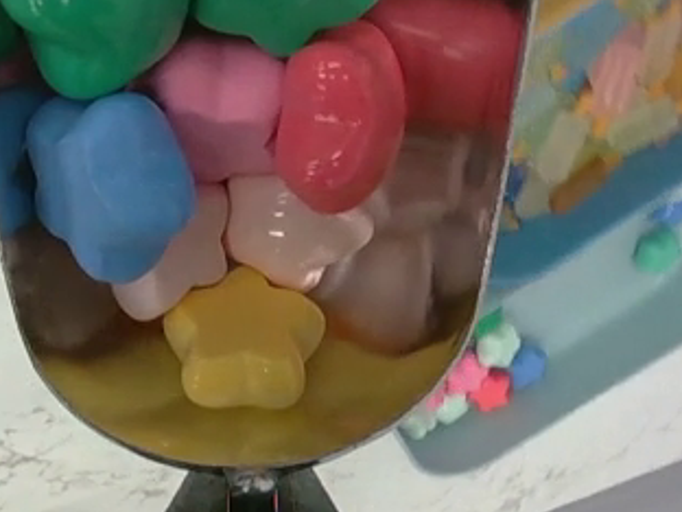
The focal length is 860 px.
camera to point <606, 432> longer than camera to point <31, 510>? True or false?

true

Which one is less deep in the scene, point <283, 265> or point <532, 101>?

point <283, 265>

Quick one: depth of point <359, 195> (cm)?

11.6

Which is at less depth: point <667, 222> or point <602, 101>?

point <602, 101>

